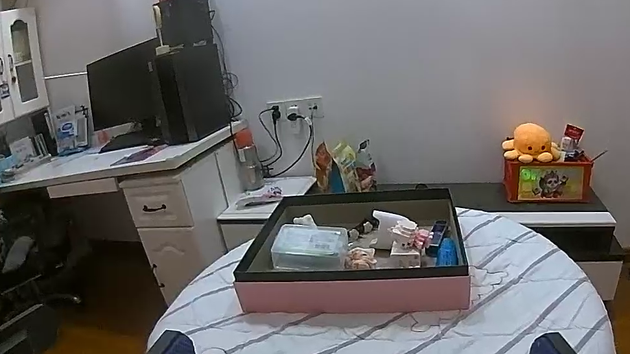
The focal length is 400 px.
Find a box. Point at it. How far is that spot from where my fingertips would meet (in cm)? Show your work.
Where the fingertips would meet: at (362, 333), depth ≈ 12.9 cm
Box: at (264, 288), depth ≈ 47.3 cm
Ahead = object depth - fingertip depth = 47.3 - 12.9 = 34.4 cm
Right of the fingertips ≈ -11.7 cm
Down from the fingertips ≈ 4.4 cm
Distance = √(ahead² + right² + down²) = √(34.4² + (-11.7)² + 4.4²) = 36.6 cm
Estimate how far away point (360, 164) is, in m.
1.483
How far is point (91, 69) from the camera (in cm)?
157.1
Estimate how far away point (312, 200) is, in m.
0.672
